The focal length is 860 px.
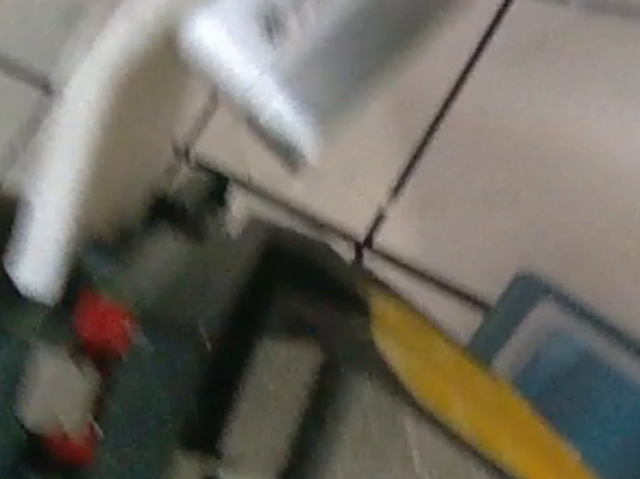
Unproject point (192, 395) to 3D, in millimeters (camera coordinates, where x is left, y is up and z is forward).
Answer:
(14, -18, 102)

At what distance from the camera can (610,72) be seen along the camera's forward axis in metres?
0.244

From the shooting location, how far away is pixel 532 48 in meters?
0.264

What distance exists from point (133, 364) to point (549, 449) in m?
0.078

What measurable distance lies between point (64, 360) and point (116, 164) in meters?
0.029

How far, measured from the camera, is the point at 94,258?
11.8 centimetres

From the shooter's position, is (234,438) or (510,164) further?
(510,164)

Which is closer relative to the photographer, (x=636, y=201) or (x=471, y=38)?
(x=636, y=201)

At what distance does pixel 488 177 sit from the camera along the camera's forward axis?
0.835ft

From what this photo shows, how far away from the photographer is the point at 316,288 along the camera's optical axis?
0.138m

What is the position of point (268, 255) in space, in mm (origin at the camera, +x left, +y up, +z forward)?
(8, -3, 139)

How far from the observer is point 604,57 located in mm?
247

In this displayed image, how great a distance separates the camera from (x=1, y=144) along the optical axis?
16.14 inches

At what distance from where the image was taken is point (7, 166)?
39.9 cm

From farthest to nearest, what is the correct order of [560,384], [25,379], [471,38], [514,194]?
[471,38] > [514,194] > [560,384] > [25,379]

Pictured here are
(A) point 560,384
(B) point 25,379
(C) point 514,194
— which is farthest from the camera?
(C) point 514,194

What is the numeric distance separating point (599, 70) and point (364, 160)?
81 millimetres

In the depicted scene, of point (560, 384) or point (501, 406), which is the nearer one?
point (501, 406)

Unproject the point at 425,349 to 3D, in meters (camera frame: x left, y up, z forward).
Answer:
(-0.018, -0.019, 0.144)

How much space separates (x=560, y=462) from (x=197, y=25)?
0.301 ft

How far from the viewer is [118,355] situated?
0.103m

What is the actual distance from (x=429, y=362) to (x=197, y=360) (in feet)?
0.163

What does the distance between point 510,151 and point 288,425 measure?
0.509ft
